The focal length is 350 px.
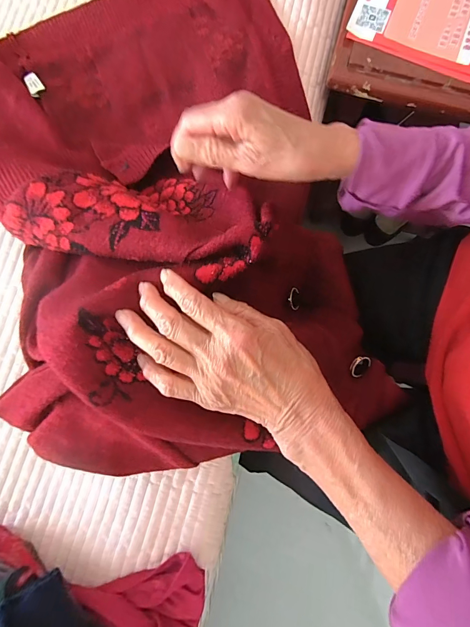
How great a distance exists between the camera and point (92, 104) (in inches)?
15.14

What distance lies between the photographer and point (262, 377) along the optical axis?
0.790ft

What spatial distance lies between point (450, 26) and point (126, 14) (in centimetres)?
37.9

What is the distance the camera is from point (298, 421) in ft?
0.806

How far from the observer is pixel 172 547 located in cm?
35.2

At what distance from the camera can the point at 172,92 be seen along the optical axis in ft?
1.250

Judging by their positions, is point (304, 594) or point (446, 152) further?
point (304, 594)

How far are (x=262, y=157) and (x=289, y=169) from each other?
0.071ft

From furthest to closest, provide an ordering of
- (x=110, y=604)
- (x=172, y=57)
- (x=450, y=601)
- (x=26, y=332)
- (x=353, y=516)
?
(x=172, y=57), (x=110, y=604), (x=26, y=332), (x=353, y=516), (x=450, y=601)

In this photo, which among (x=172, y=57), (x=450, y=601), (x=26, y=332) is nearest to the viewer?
(x=450, y=601)

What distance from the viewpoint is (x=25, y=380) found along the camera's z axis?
29.1 cm

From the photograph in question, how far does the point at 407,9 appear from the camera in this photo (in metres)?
0.344

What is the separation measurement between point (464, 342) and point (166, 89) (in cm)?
40.0

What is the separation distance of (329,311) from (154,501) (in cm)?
24.4

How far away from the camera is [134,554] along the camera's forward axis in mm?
350

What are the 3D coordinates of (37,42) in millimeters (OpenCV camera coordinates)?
(-227, -317, 399)

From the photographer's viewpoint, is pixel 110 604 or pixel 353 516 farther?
pixel 110 604

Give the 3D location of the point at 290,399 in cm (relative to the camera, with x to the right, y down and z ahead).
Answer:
(4.0, 5.7, 24.4)

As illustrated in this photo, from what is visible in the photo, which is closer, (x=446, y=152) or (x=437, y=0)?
(x=446, y=152)

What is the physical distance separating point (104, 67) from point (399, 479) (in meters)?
0.496

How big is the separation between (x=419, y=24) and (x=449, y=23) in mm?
36

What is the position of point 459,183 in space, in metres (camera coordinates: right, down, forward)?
(0.176, -0.103, 0.246)

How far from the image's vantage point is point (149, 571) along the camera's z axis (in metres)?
0.348
